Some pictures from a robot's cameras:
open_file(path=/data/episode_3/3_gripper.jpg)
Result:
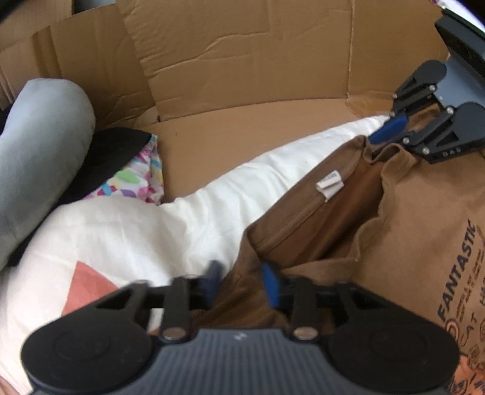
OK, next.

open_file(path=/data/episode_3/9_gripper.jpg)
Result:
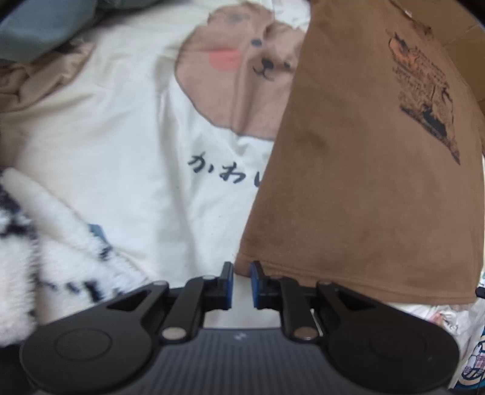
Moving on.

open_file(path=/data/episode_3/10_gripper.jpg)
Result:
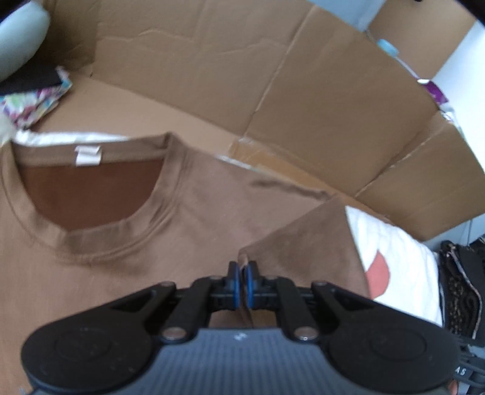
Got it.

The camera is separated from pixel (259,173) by two hundred fifty-six millimetres.
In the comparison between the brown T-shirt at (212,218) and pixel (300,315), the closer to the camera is pixel (300,315).
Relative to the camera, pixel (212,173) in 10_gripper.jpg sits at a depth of two hundred twenty-two millimetres.
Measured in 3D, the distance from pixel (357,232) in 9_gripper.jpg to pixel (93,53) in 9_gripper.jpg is three hundred thirty-one millimetres.
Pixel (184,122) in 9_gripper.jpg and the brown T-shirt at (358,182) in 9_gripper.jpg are one hundred seventy-seven millimetres apart.
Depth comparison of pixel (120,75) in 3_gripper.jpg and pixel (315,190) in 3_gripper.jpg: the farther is pixel (120,75) in 3_gripper.jpg.
